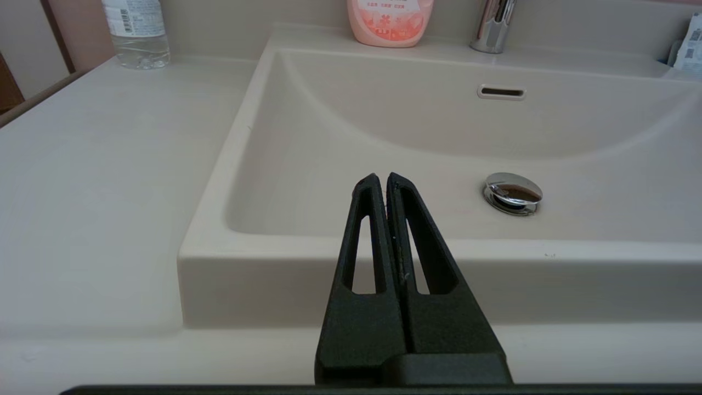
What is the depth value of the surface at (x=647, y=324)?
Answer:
Maybe 21.2 cm.
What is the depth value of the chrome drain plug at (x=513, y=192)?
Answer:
Maybe 43.2 cm.
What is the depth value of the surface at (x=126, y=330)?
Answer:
Maybe 19.5 cm.
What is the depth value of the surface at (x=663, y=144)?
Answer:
Maybe 48.2 cm.
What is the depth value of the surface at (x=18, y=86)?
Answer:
Maybe 55.1 cm.
